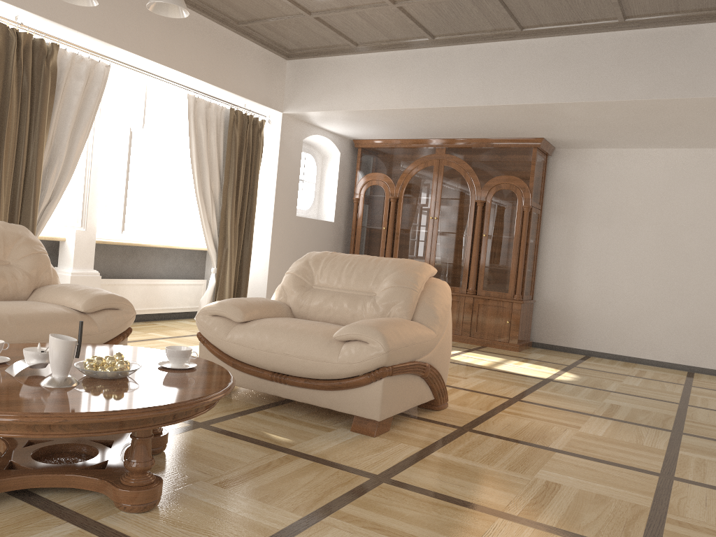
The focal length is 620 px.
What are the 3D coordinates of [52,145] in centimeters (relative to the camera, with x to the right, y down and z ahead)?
(-227, -91, 459)

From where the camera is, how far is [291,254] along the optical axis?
695 cm

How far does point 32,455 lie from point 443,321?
2275 millimetres

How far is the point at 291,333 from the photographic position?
337 centimetres

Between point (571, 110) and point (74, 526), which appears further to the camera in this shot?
point (571, 110)

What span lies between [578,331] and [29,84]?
19.0 ft

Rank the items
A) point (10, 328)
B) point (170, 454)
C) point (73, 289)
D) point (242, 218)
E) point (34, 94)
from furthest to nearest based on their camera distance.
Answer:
point (242, 218), point (34, 94), point (73, 289), point (10, 328), point (170, 454)

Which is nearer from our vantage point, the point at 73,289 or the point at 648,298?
the point at 73,289

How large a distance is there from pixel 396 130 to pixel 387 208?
101cm

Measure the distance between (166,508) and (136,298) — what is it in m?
4.35

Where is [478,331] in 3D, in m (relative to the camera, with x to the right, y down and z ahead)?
(1.34, 0.70, 6.91)

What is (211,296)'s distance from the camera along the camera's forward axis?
6111 mm

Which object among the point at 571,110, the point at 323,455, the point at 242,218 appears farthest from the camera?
the point at 242,218

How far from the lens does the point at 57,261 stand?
546 centimetres

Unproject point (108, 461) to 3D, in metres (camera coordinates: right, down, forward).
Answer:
(-0.90, 0.69, 2.23)

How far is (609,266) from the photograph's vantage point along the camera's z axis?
6.80m

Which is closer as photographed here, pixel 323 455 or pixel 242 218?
pixel 323 455

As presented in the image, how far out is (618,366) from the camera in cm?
627

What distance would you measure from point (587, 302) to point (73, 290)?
17.6 ft

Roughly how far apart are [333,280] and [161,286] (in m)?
3.07

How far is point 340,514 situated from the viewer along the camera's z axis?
2.16 m

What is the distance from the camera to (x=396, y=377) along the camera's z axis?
3218mm

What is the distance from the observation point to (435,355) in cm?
366
